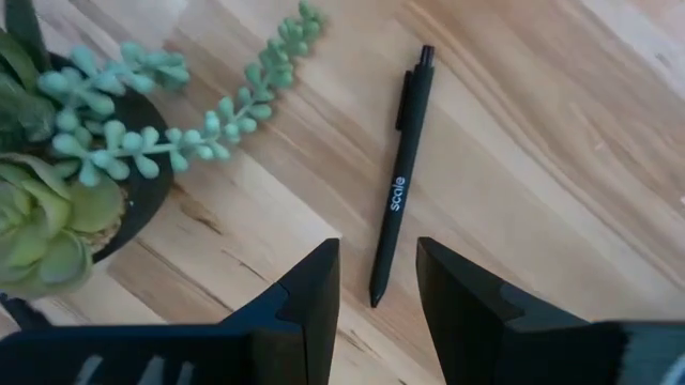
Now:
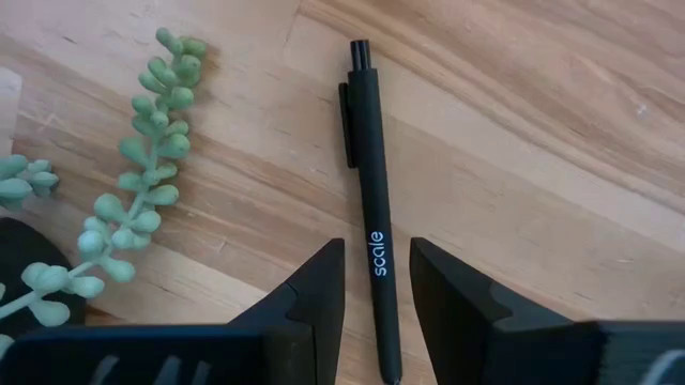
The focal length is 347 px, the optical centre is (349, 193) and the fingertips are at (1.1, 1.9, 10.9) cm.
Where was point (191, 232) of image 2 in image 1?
[266, 144]
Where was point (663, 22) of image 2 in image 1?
[627, 93]
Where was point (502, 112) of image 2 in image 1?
[508, 122]
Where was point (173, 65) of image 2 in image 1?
[303, 25]
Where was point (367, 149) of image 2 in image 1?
[411, 120]
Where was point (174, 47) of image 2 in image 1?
[308, 13]
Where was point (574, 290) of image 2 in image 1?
[523, 263]
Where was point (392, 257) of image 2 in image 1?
[405, 200]
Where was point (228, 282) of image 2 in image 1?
[280, 190]
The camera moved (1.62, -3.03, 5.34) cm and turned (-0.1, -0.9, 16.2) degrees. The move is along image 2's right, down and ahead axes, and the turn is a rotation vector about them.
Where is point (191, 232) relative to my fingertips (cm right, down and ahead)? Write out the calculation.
Same point in image 1: (266, 144)
Lens distortion: small
Corrected for the turn = (266, 144) rotated by (0.1, 0.9, -16.2) degrees = (261, 168)
Disparity in x = 261 − 191 = 70 px
Pixels from centre = 261 − 349 = -88 px
Depth = (focal length × move right − pixels from centre × move ahead) ÷ disparity = (347 × 1.62 − (-88) × 5.34) ÷ 70 = (562.14 − (-469.92)) ÷ 70 = 1032.06 ÷ 70 = 14.7 cm
Right of the camera = (x − centre x) × depth ÷ focal length = (191 − 349) × 14.7 ÷ 347 = -6.7 cm
Down from the camera = (y − centre y) × depth ÷ focal length = (232 − 193) × 14.7 ÷ 347 = 1.7 cm
From the fingertips = (right, down, depth) − fingertips = (-6.7, 1.7, 14.7) − (1.1, 1.9, 10.9) = (-7.8, -0.2, 3.8) cm
Between the fingers? no
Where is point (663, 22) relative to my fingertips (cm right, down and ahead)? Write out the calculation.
Same point in image 1: (627, 93)
Lens distortion: small
Corrected for the turn = (627, 93) rotated by (0.1, 0.9, -16.2) degrees = (596, 16)
Disparity in x = 596 − 663 = -67 px
Pixels from centre = 596 − 349 = 247 px
Depth = (focal length × move right − pixels from centre × move ahead) ÷ disparity = (347 × 1.62 − 247 × 5.34) ÷ (-67) = (562.14 − 1318.98) ÷ (-67) = -756.84 ÷ (-67) = 11.3 cm
Right of the camera = (x − centre x) × depth ÷ focal length = (663 − 349) × 11.3 ÷ 347 = 10.2 cm
Down from the camera = (y − centre y) × depth ÷ focal length = (22 − 193) × 11.3 ÷ 347 = -5.6 cm
From the fingertips = (right, down, depth) − fingertips = (10.2, -5.6, 11.3) − (1.1, 1.9, 10.9) = (9.1, -7.5, 0.4) cm
Between the fingers? no
